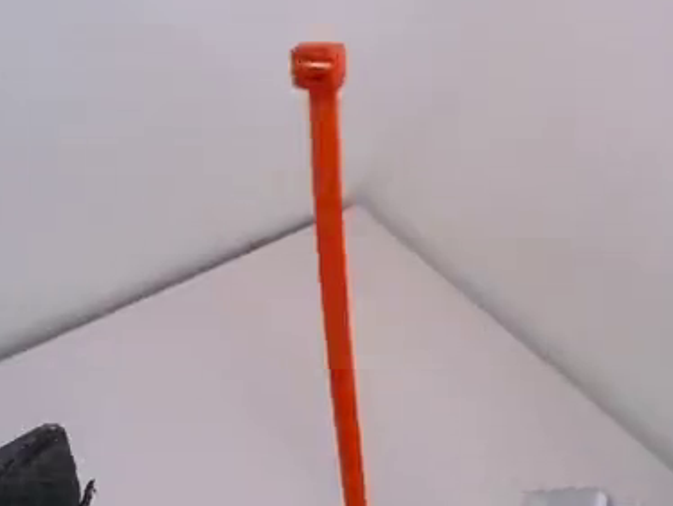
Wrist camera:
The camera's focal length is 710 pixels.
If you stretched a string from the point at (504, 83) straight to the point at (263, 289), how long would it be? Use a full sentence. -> distance from the point at (504, 83) to the point at (263, 289) is roughly 422 mm
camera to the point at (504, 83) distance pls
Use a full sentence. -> The camera is separated from the point at (504, 83) by 926 mm.
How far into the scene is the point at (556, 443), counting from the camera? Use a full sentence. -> The point at (556, 443) has a depth from the camera of 871 mm.
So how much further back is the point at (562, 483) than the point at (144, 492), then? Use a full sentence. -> The depth gap between the point at (144, 492) and the farther point at (562, 483) is 237 mm.
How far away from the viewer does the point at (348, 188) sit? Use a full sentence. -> The point at (348, 188) lies at roughly 1031 mm from the camera.
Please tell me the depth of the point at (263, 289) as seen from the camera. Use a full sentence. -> The point at (263, 289) lies at roughly 836 mm from the camera.
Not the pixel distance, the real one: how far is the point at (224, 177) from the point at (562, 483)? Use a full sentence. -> The point at (562, 483) lies at a distance from the point at (224, 177) of about 520 mm.
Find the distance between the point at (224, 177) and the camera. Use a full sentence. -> Along the camera's viewing axis, the point at (224, 177) is 717 mm out.
